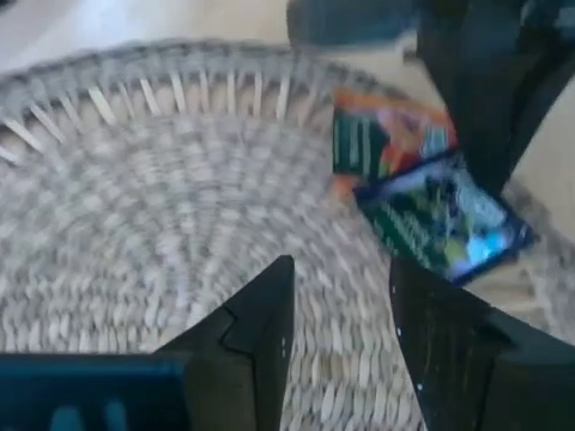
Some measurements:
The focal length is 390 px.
> What's the tool-frame vertical offset between the gripper's line and the orange tea sachet near [382, 137]? Measure in mm. Leave out the unit. Use signs: + is up.
+21
> Which way, and how far, should the hand shift sideways to be centered on the orange tea sachet near [382, 137]? Measure in mm. Leave out the unit. Positive means right.
+36
> Measured only along the gripper's pointing direction, how far away from the fingertips is the orange tea sachet near [382, 137]? Measure in mm. Leave out the unit.
118
